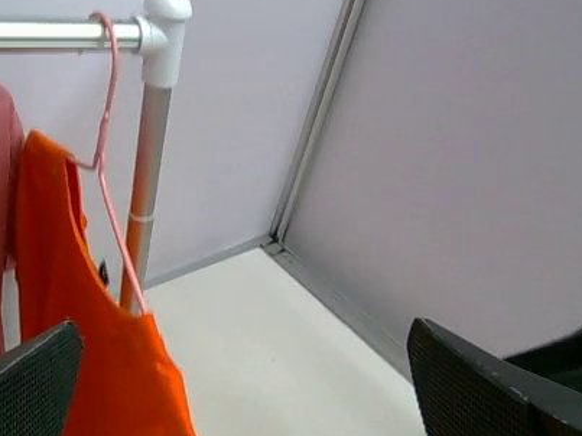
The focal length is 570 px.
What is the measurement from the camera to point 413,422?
878 millimetres

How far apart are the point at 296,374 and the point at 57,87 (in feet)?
1.794

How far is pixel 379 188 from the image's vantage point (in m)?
1.021

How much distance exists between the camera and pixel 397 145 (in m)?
0.975

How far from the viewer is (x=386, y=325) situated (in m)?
1.081

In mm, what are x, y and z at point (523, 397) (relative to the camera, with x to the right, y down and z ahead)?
(37, 29, 91)

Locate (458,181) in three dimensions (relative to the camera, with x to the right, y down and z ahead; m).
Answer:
(0.263, -0.056, 0.920)

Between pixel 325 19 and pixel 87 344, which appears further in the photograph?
pixel 325 19

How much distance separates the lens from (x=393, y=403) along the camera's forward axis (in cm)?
89.6

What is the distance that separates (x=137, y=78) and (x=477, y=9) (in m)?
0.484

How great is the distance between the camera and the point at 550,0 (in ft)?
2.531

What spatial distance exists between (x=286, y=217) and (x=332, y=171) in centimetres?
15.3

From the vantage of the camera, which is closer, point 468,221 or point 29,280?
point 29,280

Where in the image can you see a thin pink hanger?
[109,97]

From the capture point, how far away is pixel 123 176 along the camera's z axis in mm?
795

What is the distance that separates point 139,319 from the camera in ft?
1.166

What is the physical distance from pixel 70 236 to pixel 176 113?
0.393m

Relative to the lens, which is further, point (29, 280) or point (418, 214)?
point (418, 214)
